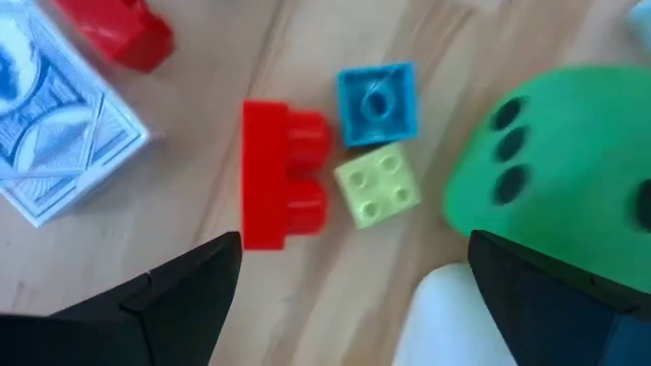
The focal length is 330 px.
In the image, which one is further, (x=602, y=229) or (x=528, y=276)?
(x=602, y=229)

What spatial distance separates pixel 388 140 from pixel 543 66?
0.097 meters

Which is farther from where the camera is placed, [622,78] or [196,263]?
[622,78]

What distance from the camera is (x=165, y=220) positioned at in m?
0.166

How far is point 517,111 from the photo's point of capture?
0.139m

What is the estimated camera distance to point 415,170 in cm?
17.2

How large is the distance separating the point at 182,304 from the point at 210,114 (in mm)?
108

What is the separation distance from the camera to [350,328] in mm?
186

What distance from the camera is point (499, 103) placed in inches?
6.10

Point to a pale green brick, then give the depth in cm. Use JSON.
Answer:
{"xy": [377, 186], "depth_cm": 15.0}

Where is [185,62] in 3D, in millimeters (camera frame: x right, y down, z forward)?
(-67, -58, 153)

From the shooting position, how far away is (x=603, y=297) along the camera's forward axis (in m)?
0.063

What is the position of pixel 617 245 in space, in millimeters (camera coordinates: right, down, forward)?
(90, 18, 102)

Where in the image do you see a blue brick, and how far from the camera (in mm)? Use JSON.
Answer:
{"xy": [376, 103], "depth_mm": 143}

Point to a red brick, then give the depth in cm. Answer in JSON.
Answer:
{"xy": [280, 189], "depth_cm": 13.6}

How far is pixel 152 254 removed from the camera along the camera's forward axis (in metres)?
0.169

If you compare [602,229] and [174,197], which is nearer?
[602,229]

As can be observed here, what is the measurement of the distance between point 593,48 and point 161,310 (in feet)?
0.722

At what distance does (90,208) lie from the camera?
16.2cm

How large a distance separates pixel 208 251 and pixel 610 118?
0.417 feet
